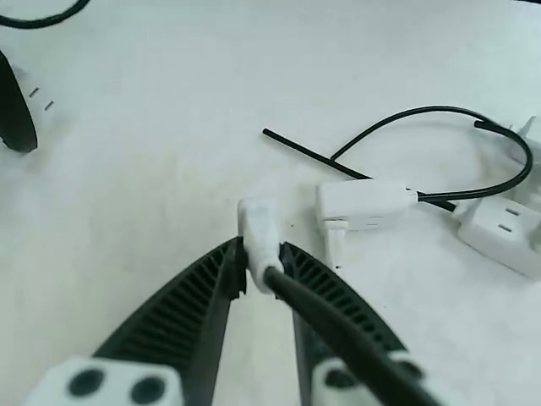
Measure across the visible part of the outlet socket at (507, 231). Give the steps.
True size: about 3.4 cm
Edges: (495, 260), (520, 203)
Size in pixels = sqrt((520 - 495)^2 + (260 - 203)^2) = 62 px
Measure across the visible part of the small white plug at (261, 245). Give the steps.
True size: about 1.2 cm
Edges: (245, 247), (279, 244)
Size in pixels = sqrt((279 - 245)^2 + (247 - 244)^2) = 34 px
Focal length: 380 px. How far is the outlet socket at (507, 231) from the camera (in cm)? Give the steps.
Distance from the camera = focal length * true size / size in pixels = 380 * 3.4 / 62 = 20.8 cm
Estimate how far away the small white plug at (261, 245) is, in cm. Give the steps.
Distance from the camera = focal length * true size / size in pixels = 380 * 1.2 / 34 = 13.4 cm
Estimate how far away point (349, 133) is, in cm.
27.3
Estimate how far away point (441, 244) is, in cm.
22.4
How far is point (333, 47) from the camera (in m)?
0.32
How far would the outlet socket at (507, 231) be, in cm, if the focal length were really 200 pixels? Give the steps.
Distance from the camera = focal length * true size / size in pixels = 200 * 3.4 / 62 = 11.0 cm
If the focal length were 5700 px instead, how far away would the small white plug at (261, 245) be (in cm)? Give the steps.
Distance from the camera = focal length * true size / size in pixels = 5700 * 1.2 / 34 = 201.2 cm
